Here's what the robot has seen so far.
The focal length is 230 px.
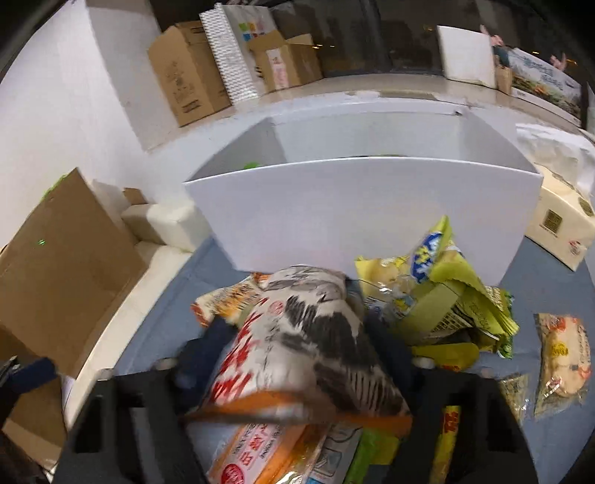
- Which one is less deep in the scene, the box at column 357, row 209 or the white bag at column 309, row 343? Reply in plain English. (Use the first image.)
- Of the box at column 357, row 209 and the white bag at column 309, row 343, the shallower in depth is the white bag.
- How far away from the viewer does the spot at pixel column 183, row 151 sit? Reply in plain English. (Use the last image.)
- From where the picture was taken, the spot at pixel column 183, row 151 is about 54.9 cm away.
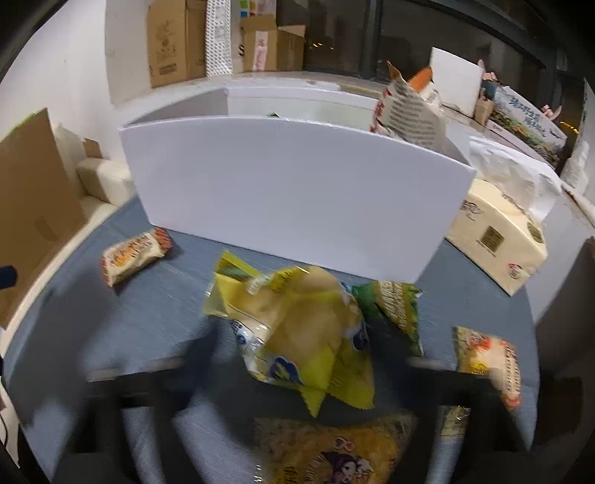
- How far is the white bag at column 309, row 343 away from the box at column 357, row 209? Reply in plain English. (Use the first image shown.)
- The distance of the white bag at column 309, row 343 from the box at column 357, row 209 is about 9.8 cm.
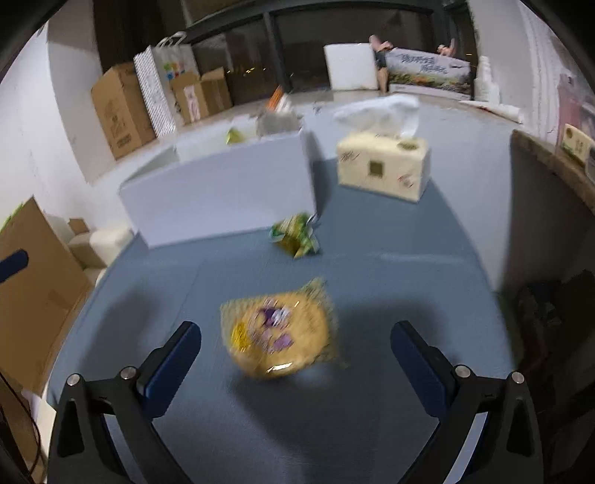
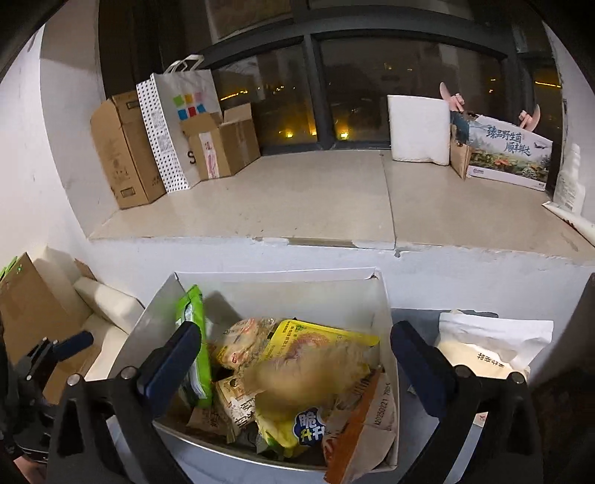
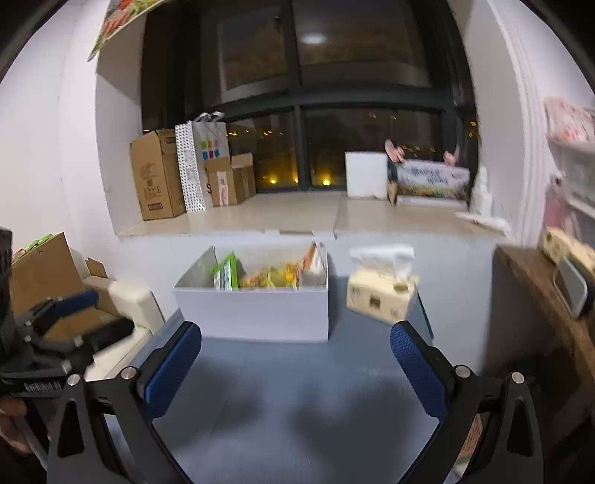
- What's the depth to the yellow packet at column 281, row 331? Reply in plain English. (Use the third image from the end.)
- The distance from the camera to the yellow packet at column 281, row 331 is 16.9 cm.
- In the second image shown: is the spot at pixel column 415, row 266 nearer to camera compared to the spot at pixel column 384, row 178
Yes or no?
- No
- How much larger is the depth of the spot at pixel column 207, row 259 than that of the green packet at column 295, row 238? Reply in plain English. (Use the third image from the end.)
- The spot at pixel column 207, row 259 is farther from the camera than the green packet at column 295, row 238 by 5.2 cm.
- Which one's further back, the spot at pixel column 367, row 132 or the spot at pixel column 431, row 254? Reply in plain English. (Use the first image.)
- From the camera's viewpoint, the farther of the spot at pixel column 367, row 132 and the spot at pixel column 431, row 254 is the spot at pixel column 367, row 132.
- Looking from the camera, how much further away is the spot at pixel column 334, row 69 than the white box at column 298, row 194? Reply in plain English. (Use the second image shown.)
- Along the optical axis, the spot at pixel column 334, row 69 is offset behind the white box at column 298, row 194 by 49.6 cm.
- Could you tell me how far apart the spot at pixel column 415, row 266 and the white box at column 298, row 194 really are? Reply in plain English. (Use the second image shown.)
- As the crow flies, the spot at pixel column 415, row 266 to the white box at column 298, row 194 is 10.7 cm.
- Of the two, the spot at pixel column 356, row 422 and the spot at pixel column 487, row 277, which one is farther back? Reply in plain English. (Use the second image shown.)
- Between the spot at pixel column 487, row 277 and the spot at pixel column 356, row 422, the one that lies farther from the camera is the spot at pixel column 487, row 277.
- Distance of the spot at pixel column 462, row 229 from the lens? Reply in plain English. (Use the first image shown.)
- The spot at pixel column 462, row 229 lies at roughly 12.6 cm from the camera.
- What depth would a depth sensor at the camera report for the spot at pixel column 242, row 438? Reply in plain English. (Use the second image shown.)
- The distance between the camera and the spot at pixel column 242, row 438 comes out to 10.4 cm.
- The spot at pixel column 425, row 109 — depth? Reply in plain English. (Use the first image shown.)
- In camera coordinates, the spot at pixel column 425, row 109 has a depth of 21.6 cm.
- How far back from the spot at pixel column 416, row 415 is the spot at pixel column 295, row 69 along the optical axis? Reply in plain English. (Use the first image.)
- From the viewpoint, the spot at pixel column 295, row 69 is farther than the spot at pixel column 416, row 415 by approximately 47.6 cm.
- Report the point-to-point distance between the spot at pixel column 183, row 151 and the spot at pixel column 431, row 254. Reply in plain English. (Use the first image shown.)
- The 3D distance between the spot at pixel column 183, row 151 and the spot at pixel column 431, row 254 comes to 66.2 cm.
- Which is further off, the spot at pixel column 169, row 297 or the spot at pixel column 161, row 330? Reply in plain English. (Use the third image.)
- Between the spot at pixel column 169, row 297 and the spot at pixel column 161, row 330, the greater distance from the camera belongs to the spot at pixel column 169, row 297.
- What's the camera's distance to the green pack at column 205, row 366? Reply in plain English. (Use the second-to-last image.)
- The camera sees the green pack at column 205, row 366 at a depth of 22.1 cm.
